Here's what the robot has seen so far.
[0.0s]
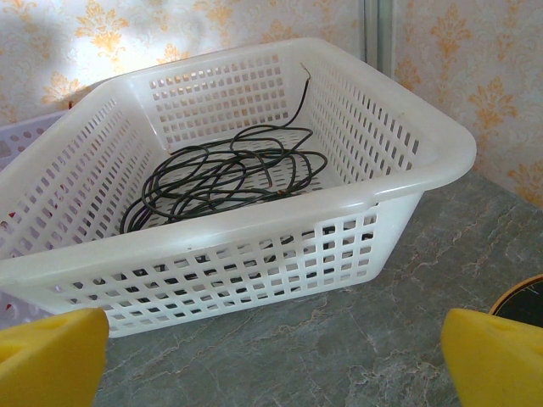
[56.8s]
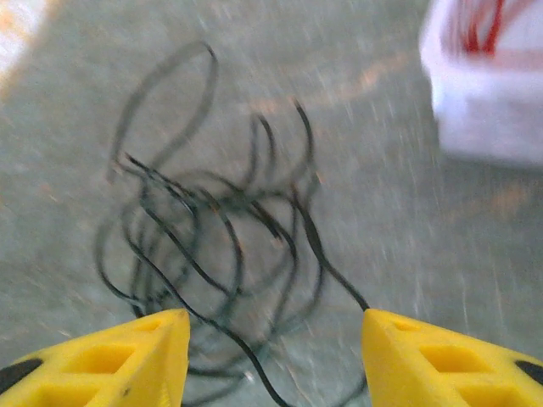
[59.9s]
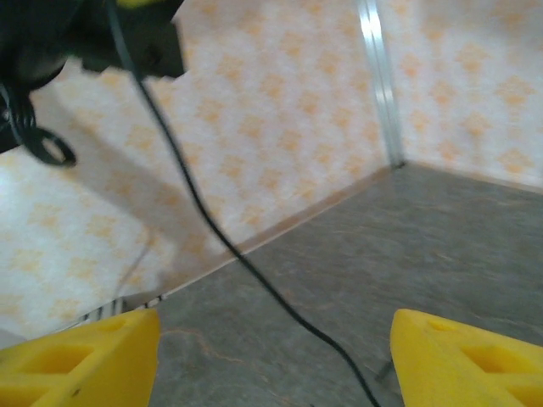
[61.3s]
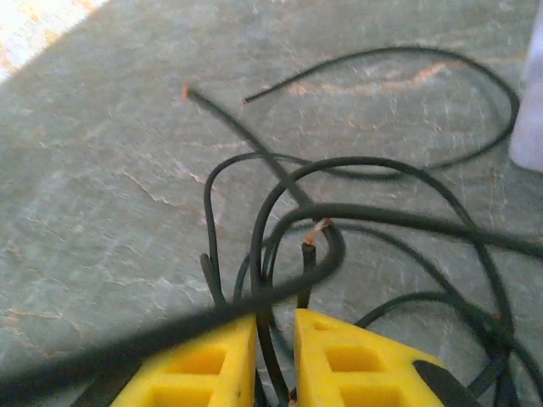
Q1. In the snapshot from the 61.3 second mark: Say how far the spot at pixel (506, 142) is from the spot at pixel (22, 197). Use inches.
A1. Around 12.0 in

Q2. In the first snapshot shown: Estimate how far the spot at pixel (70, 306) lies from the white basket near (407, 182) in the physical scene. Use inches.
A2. Around 6.9 in

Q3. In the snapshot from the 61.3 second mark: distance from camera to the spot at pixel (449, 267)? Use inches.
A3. Around 4.8 in

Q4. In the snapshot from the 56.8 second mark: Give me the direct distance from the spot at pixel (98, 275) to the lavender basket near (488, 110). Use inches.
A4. Around 10.7 in

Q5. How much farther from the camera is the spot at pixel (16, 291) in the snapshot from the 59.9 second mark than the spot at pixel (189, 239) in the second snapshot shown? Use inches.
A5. 15.2 in

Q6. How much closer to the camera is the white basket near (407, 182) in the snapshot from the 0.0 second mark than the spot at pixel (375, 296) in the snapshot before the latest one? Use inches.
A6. 13.0 in

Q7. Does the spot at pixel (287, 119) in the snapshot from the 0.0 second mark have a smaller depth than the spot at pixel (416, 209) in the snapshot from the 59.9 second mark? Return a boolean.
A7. True

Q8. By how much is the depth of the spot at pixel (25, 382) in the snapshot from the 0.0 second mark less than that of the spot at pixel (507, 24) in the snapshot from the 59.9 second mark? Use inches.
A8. 17.2 in

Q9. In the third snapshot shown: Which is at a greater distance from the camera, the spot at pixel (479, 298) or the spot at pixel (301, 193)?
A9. The spot at pixel (301, 193)

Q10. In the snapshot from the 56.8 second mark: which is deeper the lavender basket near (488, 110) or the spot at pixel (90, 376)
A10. The lavender basket near (488, 110)

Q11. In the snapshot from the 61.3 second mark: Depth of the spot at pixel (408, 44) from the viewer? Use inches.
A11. Around 7.9 in

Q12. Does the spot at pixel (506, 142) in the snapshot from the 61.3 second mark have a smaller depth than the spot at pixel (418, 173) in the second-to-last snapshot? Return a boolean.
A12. True

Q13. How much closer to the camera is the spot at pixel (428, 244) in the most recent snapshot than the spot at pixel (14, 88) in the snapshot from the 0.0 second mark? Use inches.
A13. 10.5 in

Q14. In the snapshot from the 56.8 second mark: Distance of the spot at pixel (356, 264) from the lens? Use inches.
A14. Around 7.3 in

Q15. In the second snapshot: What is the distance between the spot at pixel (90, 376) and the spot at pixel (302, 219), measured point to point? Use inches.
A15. Around 6.2 in

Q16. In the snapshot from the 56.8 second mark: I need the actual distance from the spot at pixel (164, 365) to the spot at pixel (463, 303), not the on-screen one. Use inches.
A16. Around 5.7 in

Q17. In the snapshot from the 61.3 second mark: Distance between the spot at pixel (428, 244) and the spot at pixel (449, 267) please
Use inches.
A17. Around 0.4 in

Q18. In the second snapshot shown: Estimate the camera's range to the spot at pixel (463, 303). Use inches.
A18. Around 6.3 in

